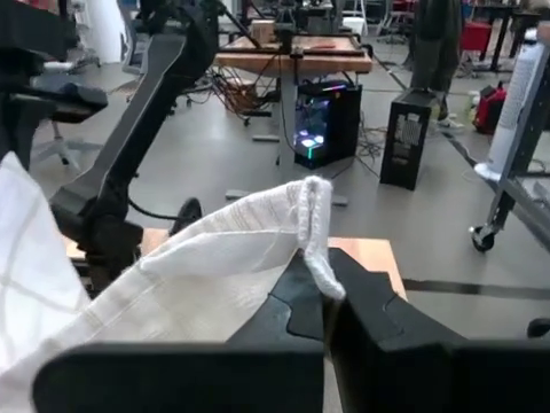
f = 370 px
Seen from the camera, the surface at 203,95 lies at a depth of 419.7 centimetres.
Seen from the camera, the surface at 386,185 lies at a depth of 240.7 centimetres.
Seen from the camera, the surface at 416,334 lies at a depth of 5.8 centimetres.
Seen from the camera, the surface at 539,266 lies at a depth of 168.9 centimetres.
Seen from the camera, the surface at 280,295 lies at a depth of 7.2 centimetres.
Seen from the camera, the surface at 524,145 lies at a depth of 145.7 centimetres.
